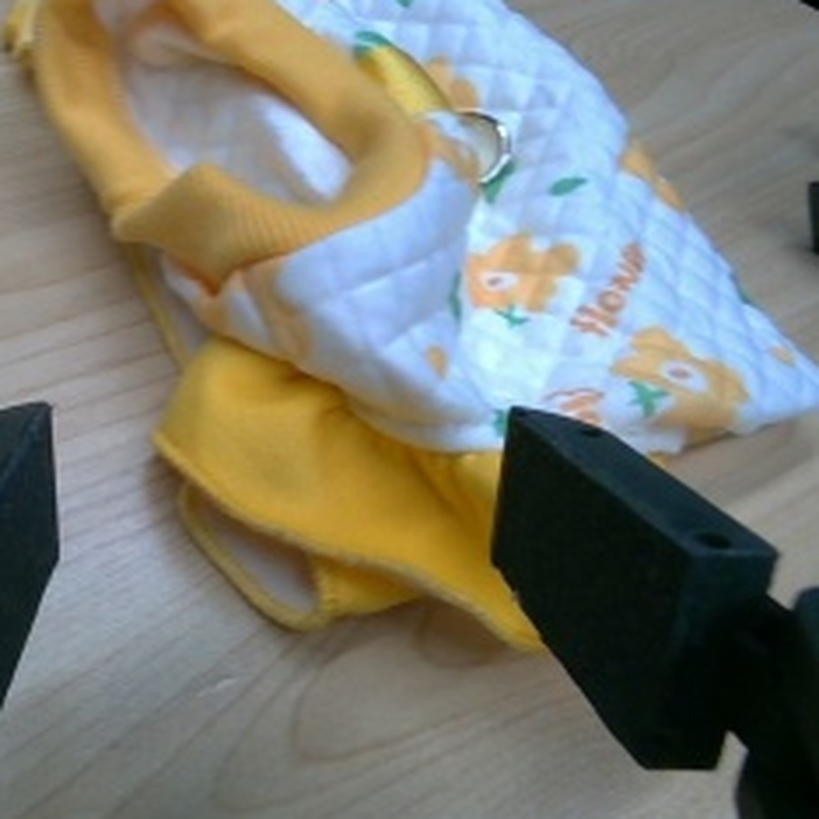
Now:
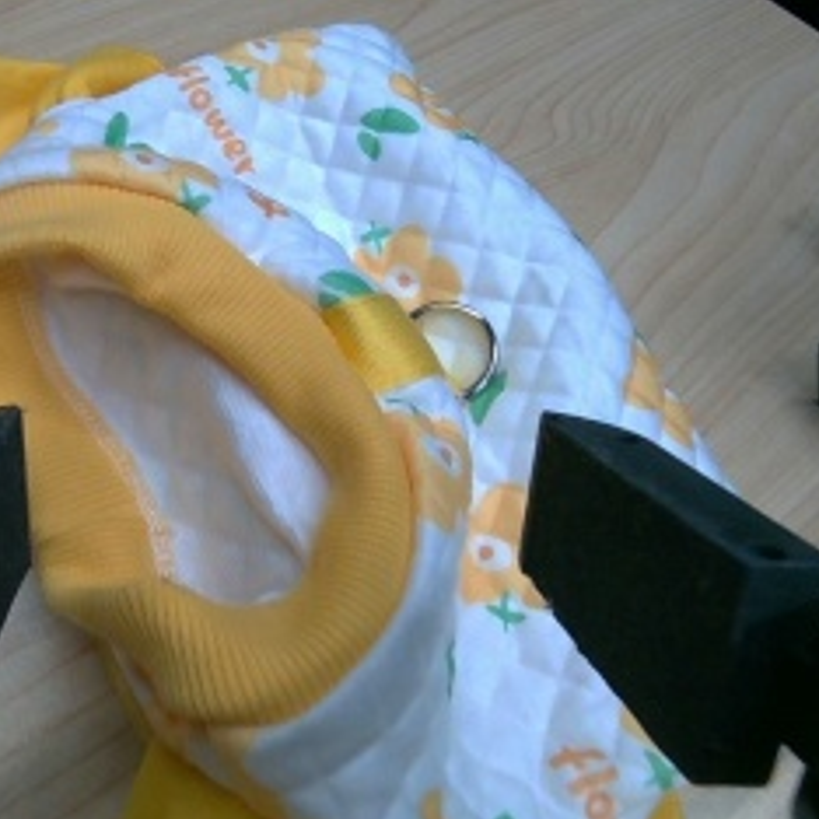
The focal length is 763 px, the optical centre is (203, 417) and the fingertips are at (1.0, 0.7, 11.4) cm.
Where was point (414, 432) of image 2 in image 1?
[430, 129]
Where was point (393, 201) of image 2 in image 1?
[422, 38]
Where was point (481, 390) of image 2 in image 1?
[493, 177]
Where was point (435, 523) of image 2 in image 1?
[444, 163]
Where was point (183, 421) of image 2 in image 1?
[237, 150]
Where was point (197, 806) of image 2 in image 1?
[233, 366]
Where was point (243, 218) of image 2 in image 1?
out of view
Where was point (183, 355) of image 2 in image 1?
[239, 96]
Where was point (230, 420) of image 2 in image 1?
[276, 133]
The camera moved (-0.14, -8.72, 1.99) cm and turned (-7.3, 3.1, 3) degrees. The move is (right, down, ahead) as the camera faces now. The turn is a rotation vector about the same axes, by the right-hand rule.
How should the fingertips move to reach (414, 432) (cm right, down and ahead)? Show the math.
Same point in image 1: (430, 129)
Lens distortion: small
With the camera's turn undone = (430, 129) rotated by (7.3, -3.1, -3) degrees = (379, 6)
Parallax in y = 6 - 432 = -426 px
Pixels from centre = 6 - 417 = -411 px
Depth = (focal length * move down - pixels from centre * move ahead) / parallax = (763 * (-8.72) - (-411) * 1.99) / (-426) = (-6653.36 - (-817.89)) / (-426) = -5835.47 / (-426) = 13.7 cm
Right of the camera = (x - centre x) * depth / focal length = (414 - 203) * 13.7 / 763 = 3.8 cm
Down from the camera = (y - centre y) * depth / focal length = (432 - 417) * 13.7 / 763 = 0.3 cm
From the fingertips = (right, down, depth) - fingertips = (3.8, 0.3, 13.7) - (1.0, 0.7, 11.4) = (2.8, -0.4, 2.3) cm
Is that point where the fingertips would close? no
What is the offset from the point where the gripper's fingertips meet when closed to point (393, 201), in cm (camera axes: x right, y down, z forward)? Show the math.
Same point in image 1: (422, 38)
Lens distortion: small
With the camera's turn undone = (422, 38) rotated by (7.3, -3.1, -3) degrees = (369, -97)
Parallax in y = -97 - 201 = -298 px
Pixels from centre = -97 - 417 = -514 px
Depth = (focal length * move down - pixels from centre * move ahead) / parallax = (763 * (-8.72) - (-514) * 1.99) / (-298) = (-6653.36 - (-1022.86)) / (-298) = -5630.5 / (-298) = 18.9 cm
Right of the camera = (x - centre x) * depth / focal length = (393 - 203) * 18.9 / 763 = 4.7 cm
Down from the camera = (y - centre y) * depth / focal length = (201 - 417) * 18.9 / 763 = -5.4 cm
From the fingertips = (right, down, depth) - fingertips = (4.7, -5.4, 18.9) - (1.0, 0.7, 11.4) = (3.7, -6.1, 7.5) cm
Is that point where the fingertips would close? no
